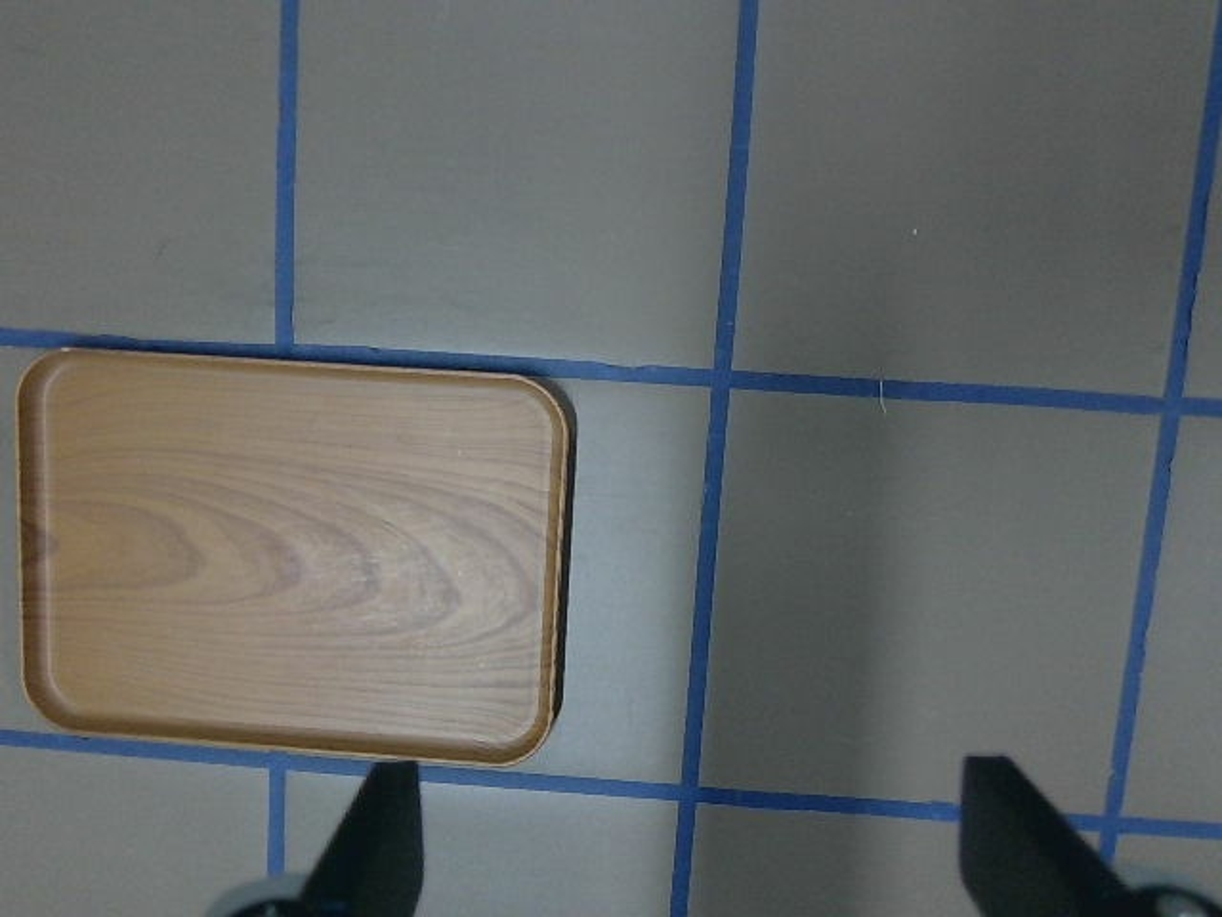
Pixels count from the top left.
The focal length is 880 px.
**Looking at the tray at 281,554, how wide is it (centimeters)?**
Around 31.3 cm, I'd say.

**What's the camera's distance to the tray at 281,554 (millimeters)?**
The tray at 281,554 sits about 506 mm away.

